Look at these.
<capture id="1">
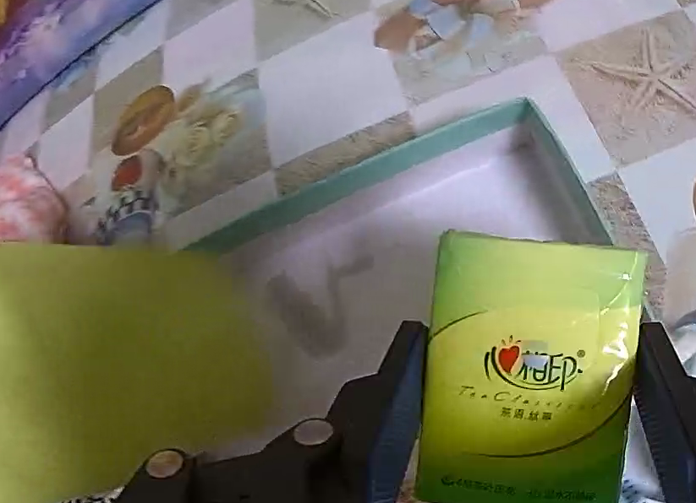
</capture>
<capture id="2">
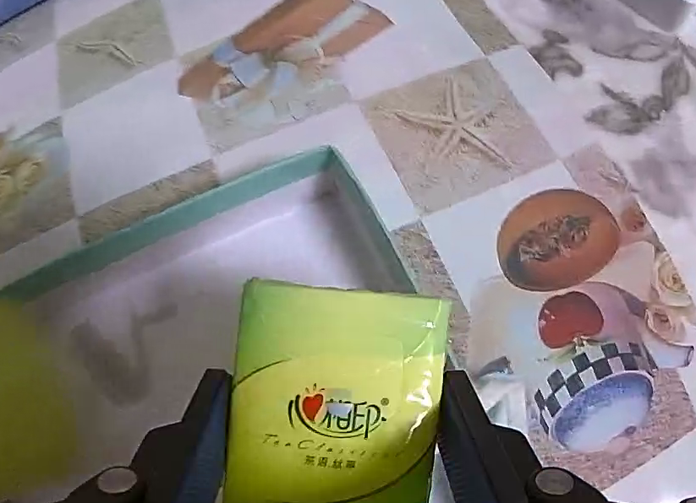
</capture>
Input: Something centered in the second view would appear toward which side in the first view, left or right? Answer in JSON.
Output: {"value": "right"}
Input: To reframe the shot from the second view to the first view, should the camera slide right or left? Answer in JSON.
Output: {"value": "left"}
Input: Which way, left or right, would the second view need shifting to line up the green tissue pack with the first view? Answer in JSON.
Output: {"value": "right"}
